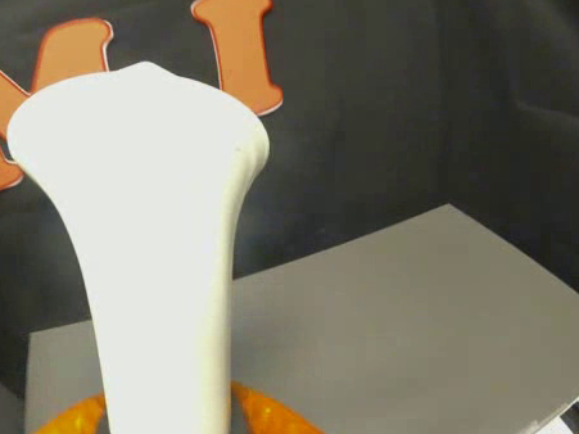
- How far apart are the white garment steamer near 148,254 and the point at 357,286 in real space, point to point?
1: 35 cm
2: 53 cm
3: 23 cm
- 1
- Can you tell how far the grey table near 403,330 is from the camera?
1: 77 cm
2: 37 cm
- 2
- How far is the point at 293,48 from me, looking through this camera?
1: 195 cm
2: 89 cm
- 2
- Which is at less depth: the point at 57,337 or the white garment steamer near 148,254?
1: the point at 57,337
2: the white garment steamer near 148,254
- 2
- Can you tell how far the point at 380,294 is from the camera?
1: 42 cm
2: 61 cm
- 1
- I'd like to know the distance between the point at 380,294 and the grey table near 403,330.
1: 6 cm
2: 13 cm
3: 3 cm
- 1
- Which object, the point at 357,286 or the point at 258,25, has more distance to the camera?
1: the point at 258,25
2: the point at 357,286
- 1
